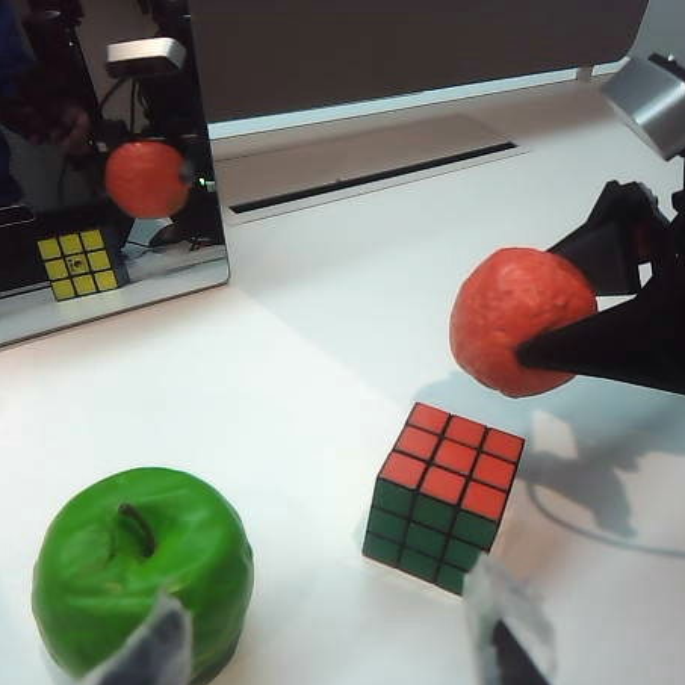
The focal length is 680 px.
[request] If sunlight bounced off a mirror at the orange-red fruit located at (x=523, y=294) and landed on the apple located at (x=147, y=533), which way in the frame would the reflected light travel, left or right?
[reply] left
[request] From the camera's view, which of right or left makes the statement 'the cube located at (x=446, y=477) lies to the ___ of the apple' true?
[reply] right
